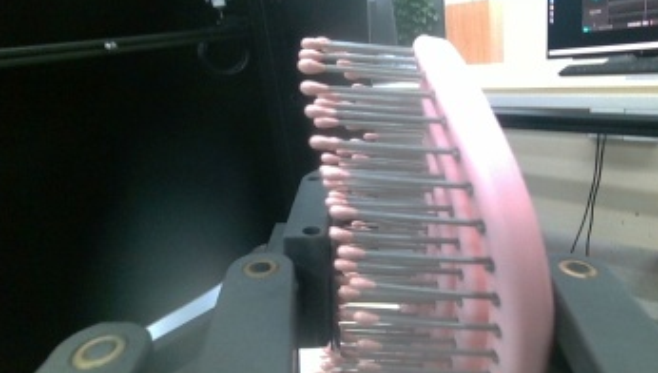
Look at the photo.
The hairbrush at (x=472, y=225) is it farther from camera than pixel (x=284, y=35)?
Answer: No
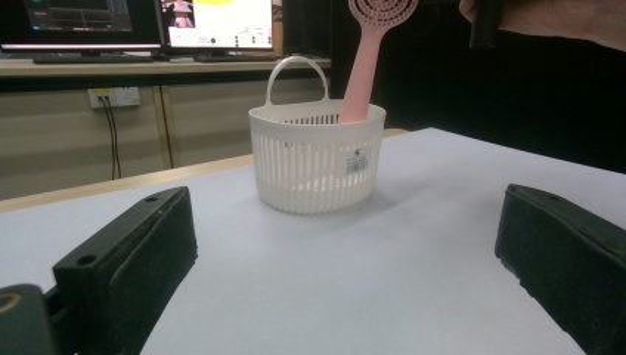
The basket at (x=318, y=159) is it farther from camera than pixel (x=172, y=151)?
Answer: No
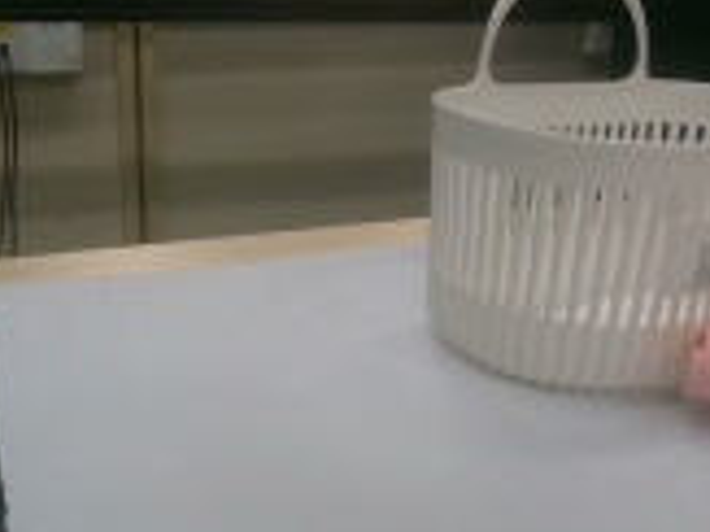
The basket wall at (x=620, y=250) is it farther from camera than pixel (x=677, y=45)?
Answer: No
